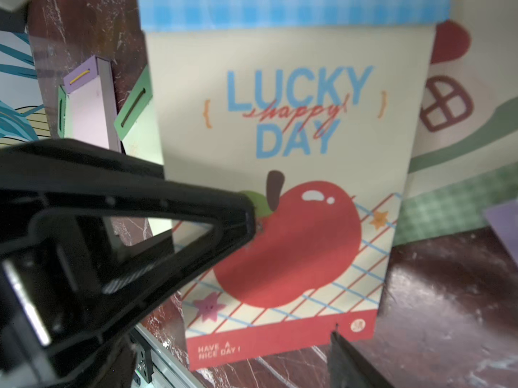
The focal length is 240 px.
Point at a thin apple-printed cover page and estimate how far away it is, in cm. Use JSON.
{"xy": [287, 110], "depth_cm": 9.3}
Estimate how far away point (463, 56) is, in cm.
10.0
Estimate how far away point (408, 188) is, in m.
0.125
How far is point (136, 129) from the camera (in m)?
0.268
